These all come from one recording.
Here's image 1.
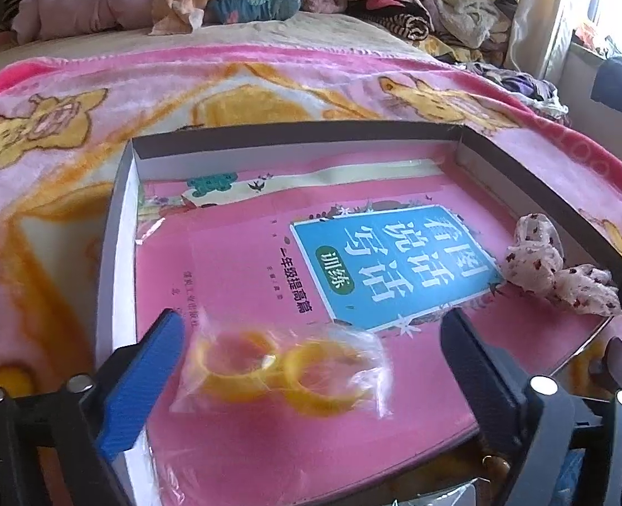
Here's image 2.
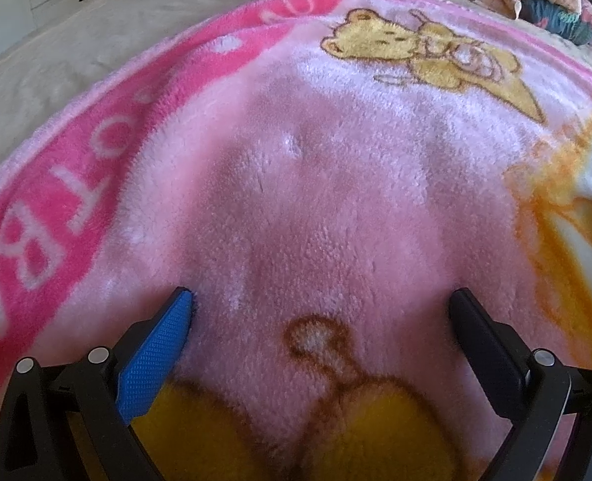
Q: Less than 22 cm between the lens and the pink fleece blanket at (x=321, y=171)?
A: yes
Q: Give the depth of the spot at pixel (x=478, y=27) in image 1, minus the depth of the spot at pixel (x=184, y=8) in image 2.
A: 87.8 cm
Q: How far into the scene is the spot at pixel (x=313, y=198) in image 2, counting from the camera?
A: around 11.6 cm
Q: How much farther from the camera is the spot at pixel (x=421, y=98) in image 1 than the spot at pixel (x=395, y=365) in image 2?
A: 36.1 cm
